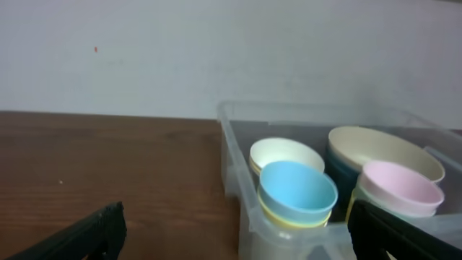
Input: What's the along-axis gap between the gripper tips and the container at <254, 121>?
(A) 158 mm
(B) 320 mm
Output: (B) 320 mm
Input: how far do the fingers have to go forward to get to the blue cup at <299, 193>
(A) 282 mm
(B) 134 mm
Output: (B) 134 mm
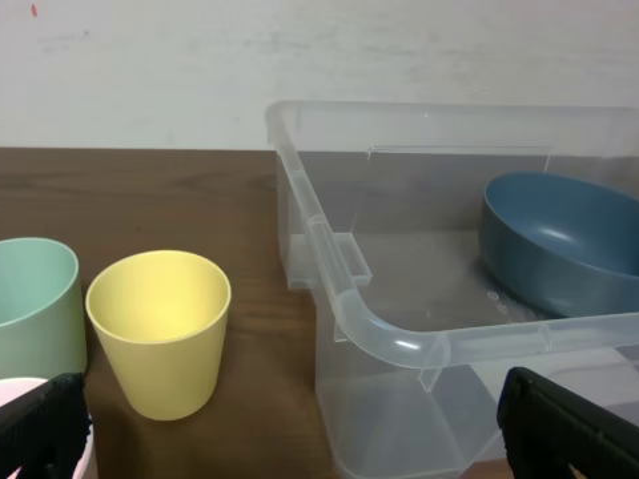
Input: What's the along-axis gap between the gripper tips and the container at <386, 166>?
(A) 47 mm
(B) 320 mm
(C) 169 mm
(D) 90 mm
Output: (B) 320 mm
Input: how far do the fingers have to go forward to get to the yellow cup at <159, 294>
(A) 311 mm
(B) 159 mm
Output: (B) 159 mm
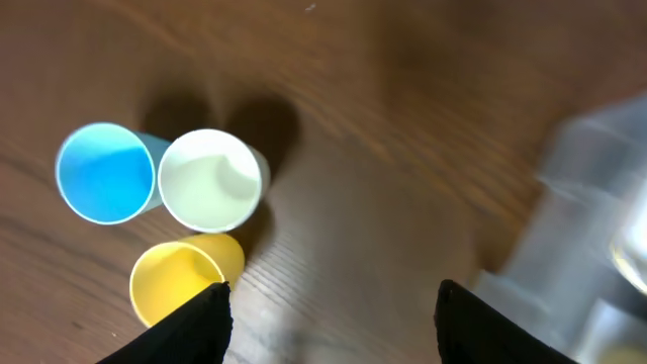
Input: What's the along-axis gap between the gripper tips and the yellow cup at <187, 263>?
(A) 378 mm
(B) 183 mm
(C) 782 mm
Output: (B) 183 mm
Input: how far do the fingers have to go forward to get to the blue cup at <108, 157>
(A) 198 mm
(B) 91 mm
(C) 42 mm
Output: (A) 198 mm
